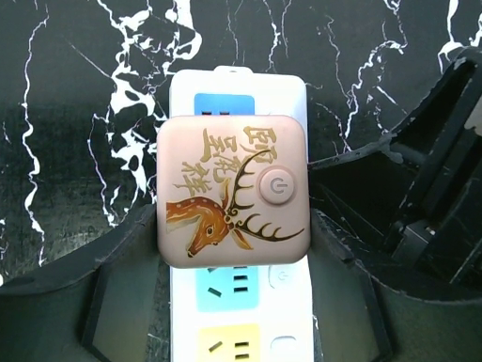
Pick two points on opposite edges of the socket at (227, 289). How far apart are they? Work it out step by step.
Physical span: about 3.1 cm
Endpoints: (197, 291), (259, 287)
Apparent span = sqrt((259 - 197)^2 + (291 - 287)^2) = 62 px
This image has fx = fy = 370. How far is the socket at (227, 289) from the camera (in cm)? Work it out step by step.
Depth = focal length * physical span / apparent span = 370 * 3.1 / 62 = 18.5 cm
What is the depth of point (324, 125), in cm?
24.6
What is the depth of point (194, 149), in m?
0.133
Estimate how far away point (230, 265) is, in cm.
13.1
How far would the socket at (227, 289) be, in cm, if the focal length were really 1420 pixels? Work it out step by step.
Depth = focal length * physical span / apparent span = 1420 * 3.1 / 62 = 71.0 cm
